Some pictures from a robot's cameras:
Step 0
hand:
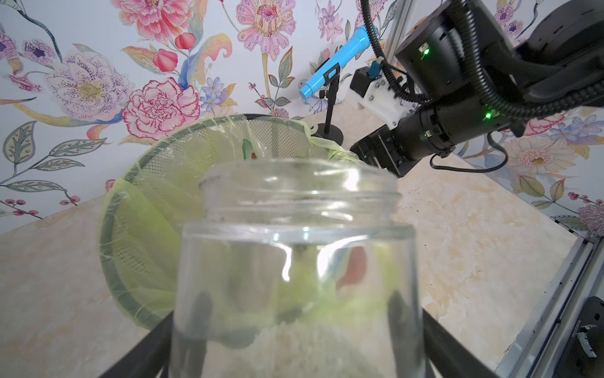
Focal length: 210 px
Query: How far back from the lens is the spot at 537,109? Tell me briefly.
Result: It's roughly 16.7 centimetres from the lens.
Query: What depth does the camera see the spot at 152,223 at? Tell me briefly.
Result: Around 22.5 centimetres.
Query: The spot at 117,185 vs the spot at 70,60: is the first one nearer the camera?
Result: yes
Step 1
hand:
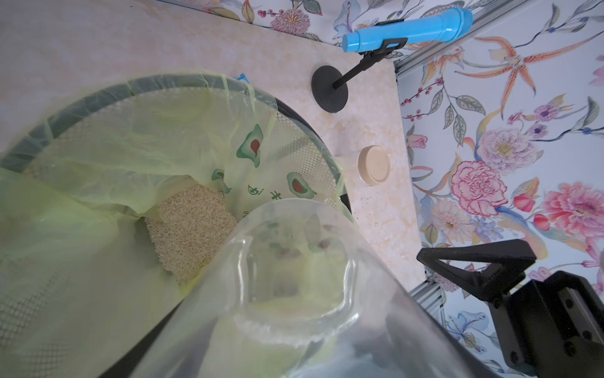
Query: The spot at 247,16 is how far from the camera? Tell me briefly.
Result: Approximately 43.1 centimetres.
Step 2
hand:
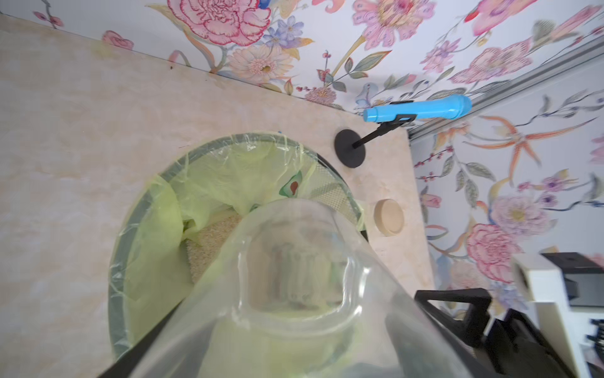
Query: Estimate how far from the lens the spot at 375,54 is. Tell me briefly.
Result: Roughly 46.7 centimetres from the viewpoint.
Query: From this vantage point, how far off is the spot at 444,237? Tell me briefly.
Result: The camera is 75.3 centimetres from the spot at 444,237.
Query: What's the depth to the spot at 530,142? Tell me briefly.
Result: I'd say 57.6 centimetres.
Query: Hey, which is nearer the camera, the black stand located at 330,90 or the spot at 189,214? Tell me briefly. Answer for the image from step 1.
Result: The spot at 189,214 is closer to the camera.
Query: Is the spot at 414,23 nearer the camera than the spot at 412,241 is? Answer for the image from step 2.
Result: yes
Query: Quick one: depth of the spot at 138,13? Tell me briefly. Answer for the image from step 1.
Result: 34.8 centimetres.
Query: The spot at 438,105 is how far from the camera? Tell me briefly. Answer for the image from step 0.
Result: That's 21.8 centimetres.
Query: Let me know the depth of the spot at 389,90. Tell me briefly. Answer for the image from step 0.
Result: I'd say 28.2 centimetres.
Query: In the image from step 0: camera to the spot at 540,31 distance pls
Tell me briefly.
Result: Around 17.1 centimetres.
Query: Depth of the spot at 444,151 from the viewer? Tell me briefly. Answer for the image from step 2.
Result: I'd estimate 76.7 centimetres.
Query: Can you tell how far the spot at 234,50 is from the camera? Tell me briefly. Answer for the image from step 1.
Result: 42.7 centimetres, roughly.
